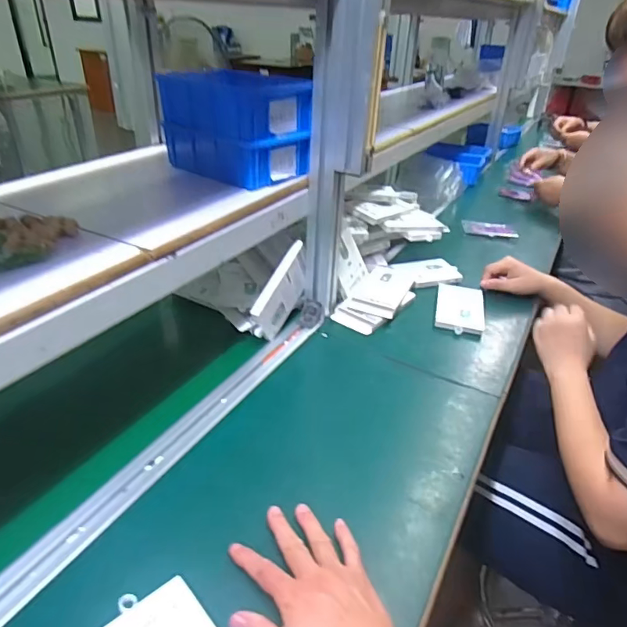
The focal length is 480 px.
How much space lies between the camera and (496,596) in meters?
1.126

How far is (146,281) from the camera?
1.550 ft

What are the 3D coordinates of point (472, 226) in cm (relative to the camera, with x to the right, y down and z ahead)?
(37.8, -20.7, 114.1)

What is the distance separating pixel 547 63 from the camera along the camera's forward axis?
2274 mm

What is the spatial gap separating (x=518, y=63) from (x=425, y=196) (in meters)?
0.661

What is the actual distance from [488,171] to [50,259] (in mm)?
1539

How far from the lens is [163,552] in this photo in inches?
21.32

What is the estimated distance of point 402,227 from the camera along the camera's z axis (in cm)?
91.6

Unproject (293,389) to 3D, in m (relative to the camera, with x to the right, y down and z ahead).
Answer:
(-0.029, 0.111, 0.697)

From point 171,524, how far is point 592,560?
0.583 m

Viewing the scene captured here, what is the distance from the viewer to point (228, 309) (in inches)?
28.64

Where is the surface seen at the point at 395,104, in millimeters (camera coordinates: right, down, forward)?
(311, -788, 1809)

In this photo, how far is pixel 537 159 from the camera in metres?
1.368

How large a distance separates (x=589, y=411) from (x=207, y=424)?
0.512m

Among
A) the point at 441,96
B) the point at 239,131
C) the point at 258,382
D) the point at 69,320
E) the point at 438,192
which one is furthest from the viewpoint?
the point at 441,96

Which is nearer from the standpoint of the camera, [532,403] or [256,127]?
[256,127]

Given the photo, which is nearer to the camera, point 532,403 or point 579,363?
point 579,363

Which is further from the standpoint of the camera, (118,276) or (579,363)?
(579,363)

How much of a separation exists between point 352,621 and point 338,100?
1.878ft

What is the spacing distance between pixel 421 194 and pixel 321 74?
2.343ft

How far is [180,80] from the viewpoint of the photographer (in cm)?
64.8

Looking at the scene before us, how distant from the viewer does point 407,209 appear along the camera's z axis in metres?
0.960

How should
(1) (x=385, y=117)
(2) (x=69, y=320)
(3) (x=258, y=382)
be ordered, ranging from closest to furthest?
(2) (x=69, y=320) → (3) (x=258, y=382) → (1) (x=385, y=117)
